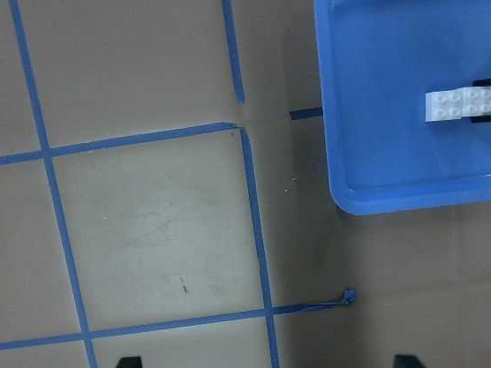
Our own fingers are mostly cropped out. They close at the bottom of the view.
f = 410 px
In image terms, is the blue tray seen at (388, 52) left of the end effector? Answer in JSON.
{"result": false}
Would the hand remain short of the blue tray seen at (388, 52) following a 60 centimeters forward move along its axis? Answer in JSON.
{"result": false}
